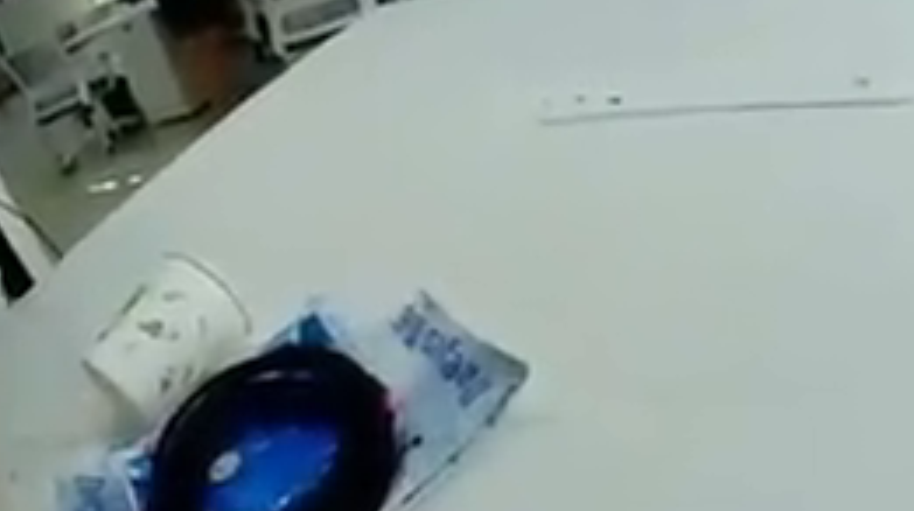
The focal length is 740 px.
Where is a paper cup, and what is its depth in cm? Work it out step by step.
Position in the image: (183, 327)
Edge pixels: (112, 396), (224, 285)
Size in the image = √((224 - 112)² + (396 - 285)²) = 158 px
Actual size ≈ 8.5 cm
Depth = focal length · actual size / size in the image = 740 · 8.5 / 158 = 39.8 cm
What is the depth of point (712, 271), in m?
0.34
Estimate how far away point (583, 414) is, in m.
0.30
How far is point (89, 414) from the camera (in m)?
0.44
